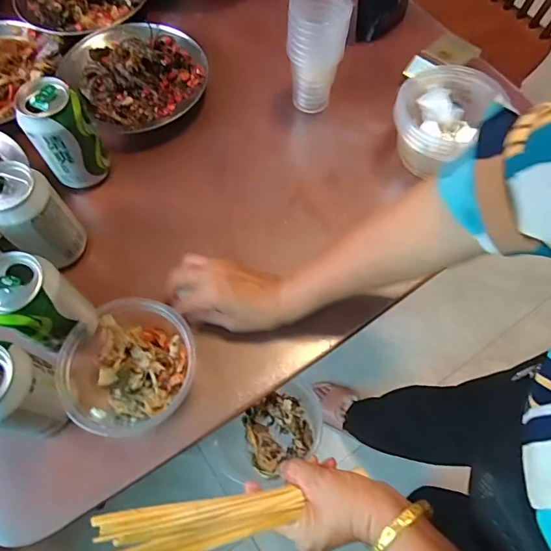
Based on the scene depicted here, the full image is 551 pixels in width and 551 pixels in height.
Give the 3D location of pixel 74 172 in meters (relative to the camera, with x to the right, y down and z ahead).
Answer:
(-0.226, -0.116, 0.497)

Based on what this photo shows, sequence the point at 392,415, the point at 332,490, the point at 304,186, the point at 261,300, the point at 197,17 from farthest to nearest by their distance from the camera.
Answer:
the point at 392,415, the point at 197,17, the point at 304,186, the point at 261,300, the point at 332,490

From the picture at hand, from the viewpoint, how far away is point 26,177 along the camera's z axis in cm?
40.8

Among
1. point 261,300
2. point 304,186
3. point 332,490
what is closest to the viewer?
point 332,490

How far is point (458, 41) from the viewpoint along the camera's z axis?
0.599 m

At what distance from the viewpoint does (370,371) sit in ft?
3.849

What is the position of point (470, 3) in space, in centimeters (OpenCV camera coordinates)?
(52.9, -73.9, 120.2)

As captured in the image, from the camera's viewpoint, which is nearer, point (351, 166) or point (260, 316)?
point (260, 316)

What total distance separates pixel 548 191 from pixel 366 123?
35.8 centimetres

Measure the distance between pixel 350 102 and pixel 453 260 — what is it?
323mm

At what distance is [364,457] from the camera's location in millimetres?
1060

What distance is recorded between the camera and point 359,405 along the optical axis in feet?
3.426

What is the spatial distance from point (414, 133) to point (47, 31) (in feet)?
1.690

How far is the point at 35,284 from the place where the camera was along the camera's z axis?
0.362 metres

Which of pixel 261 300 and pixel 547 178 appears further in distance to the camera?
pixel 261 300

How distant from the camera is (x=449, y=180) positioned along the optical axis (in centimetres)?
30.7

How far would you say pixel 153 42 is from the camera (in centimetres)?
60.0

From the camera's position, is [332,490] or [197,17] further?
[197,17]

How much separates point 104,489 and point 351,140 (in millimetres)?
479

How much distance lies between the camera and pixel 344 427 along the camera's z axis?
106.4cm

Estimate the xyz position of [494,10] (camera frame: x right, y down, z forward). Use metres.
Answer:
(0.587, -0.713, 1.187)

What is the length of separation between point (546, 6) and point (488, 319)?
833mm

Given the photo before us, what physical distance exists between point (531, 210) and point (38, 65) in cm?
60.0
